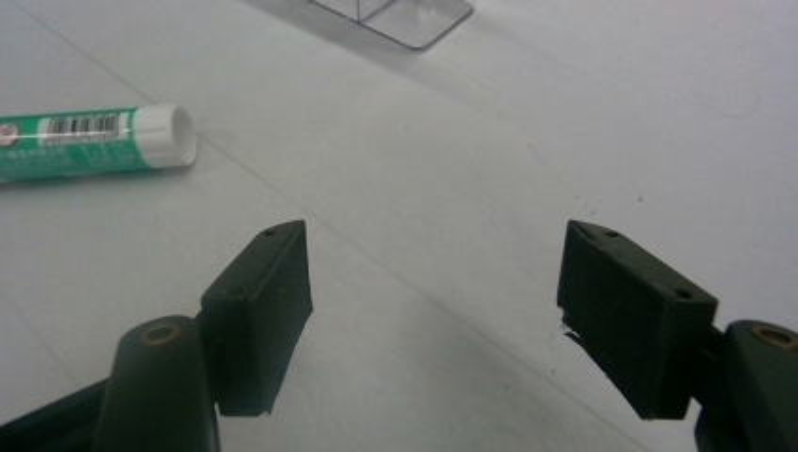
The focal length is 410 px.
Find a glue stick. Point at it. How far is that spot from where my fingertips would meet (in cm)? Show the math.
Where the fingertips would meet: pixel (430, 257), depth ≈ 11.2 cm
Glue stick: pixel (57, 145), depth ≈ 15.4 cm
Ahead = object depth − fingertip depth = 15.4 − 11.2 = 4.2 cm
Right of the fingertips ≈ -13.8 cm
Down from the fingertips ≈ -3.9 cm
Straight-line distance = √(ahead² + right² + down²) = √(4.2² + (-13.8)² + (-3.9)²) = 14.9 cm
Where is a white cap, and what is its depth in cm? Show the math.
Position in the image: (164, 136)
Opposite edges: (134, 136), (194, 136)
Apparent size = 194 − 134 = 60 px
Real size ≈ 2.3 cm
Depth = focal length × real size ÷ apparent size = 410 × 2.3 ÷ 60 = 15.7 cm
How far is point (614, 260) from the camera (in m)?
0.080
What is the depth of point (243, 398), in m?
0.070
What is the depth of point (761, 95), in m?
0.207
